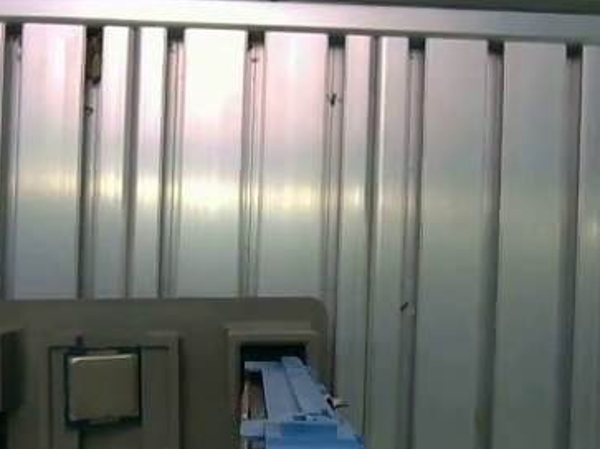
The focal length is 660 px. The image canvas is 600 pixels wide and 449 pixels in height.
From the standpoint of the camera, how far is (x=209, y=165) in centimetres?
32.4

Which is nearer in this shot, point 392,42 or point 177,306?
point 177,306

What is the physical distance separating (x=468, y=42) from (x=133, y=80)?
0.168 metres

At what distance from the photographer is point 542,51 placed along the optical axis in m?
0.344

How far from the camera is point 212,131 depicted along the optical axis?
326mm

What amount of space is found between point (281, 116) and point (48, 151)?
0.116 meters

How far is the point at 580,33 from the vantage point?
34.5cm

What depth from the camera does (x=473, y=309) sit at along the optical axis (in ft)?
1.082

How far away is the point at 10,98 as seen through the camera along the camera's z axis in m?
0.322

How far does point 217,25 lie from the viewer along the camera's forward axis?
0.331m

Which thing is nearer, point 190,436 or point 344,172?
point 190,436

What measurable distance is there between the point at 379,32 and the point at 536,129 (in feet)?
0.303

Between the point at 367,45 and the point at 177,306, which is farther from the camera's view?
the point at 367,45

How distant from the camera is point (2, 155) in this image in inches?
12.50

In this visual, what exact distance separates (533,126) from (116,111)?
207mm

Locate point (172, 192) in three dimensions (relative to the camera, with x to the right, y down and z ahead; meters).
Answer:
(-0.063, -0.016, 0.322)

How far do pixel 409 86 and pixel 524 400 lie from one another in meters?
0.167

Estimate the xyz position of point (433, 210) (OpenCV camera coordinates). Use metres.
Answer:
(0.066, -0.006, 0.333)

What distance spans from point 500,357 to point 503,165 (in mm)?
96

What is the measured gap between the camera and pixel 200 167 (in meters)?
0.324

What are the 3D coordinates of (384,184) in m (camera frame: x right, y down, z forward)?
(0.041, -0.020, 0.332)
